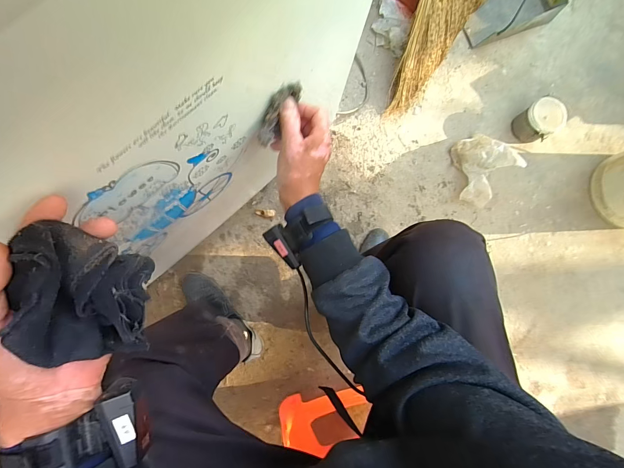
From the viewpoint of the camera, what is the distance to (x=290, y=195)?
41.0cm

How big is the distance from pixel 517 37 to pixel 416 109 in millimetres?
435

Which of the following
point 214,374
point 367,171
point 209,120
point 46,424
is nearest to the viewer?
point 46,424

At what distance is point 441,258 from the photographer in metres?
0.355

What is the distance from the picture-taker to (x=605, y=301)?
964mm

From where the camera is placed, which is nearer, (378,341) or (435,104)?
(378,341)

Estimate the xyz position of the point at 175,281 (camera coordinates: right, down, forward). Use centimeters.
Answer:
(-37.4, 13.0, 85.6)

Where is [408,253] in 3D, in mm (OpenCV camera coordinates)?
(119, 24, 383)

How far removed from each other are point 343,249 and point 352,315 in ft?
0.268

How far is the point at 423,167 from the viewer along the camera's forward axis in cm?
93.5

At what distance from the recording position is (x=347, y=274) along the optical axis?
375 millimetres

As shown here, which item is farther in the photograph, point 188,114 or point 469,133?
point 469,133

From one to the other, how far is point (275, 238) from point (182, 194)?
0.143m

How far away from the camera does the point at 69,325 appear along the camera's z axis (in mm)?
241

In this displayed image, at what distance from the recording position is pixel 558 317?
0.960 m

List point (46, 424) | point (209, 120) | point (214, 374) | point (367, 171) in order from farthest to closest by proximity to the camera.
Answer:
point (367, 171) > point (214, 374) > point (209, 120) > point (46, 424)

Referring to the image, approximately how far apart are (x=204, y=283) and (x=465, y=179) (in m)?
0.786

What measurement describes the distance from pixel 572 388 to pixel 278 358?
845 millimetres

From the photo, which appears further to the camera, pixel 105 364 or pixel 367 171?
pixel 367 171

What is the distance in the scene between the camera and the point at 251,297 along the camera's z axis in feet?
2.868

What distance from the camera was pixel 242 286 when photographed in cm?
87.8

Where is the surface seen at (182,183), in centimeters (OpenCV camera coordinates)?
(-16.9, -6.6, 40.6)

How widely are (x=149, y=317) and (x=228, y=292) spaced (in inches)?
8.42
